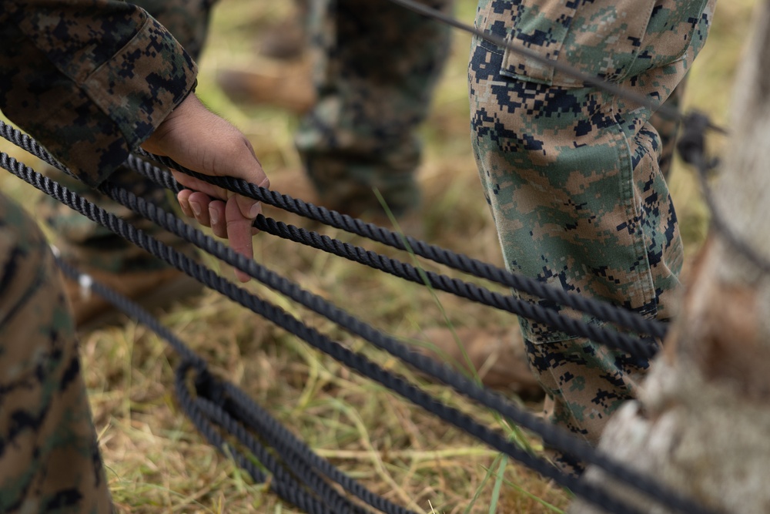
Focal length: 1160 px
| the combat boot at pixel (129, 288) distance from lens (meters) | 2.08 |
